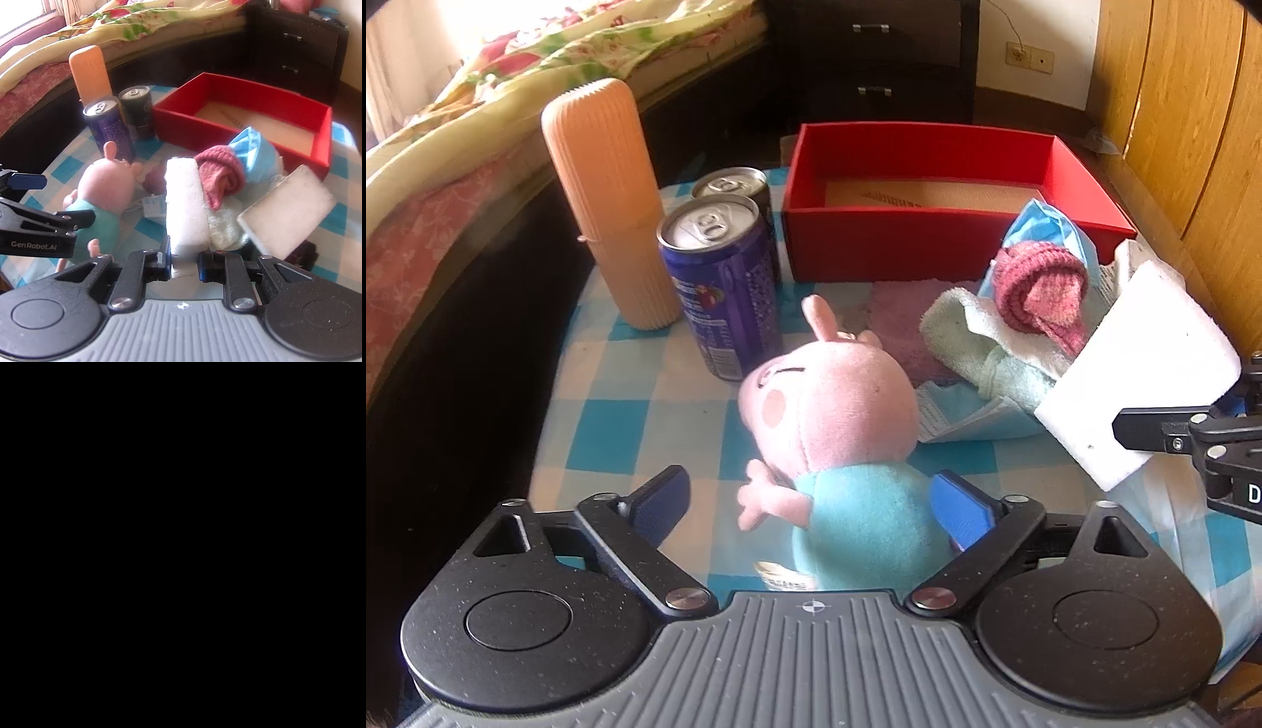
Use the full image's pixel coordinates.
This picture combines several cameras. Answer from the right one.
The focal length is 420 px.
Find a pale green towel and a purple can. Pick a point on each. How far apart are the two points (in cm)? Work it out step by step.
Pale green towel: at (988, 353), depth ≈ 20.2 cm
Purple can: at (722, 286), depth ≈ 19.5 cm
Difference across the image ≈ 13.7 cm
Depth difference = 20.2 - 19.5 = 0.7 cm
Straight-line distance = sqrt(difference across the image^2 + depth difference^2) = sqrt(13.7^2 + 0.7^2) = 13.7 cm
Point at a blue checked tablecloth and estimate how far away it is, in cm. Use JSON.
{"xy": [612, 426], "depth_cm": 25.1}
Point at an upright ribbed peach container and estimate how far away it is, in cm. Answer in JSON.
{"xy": [612, 208], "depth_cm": 20.9}
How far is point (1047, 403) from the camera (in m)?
0.176
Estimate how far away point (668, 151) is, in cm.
62.2
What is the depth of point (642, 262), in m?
0.245
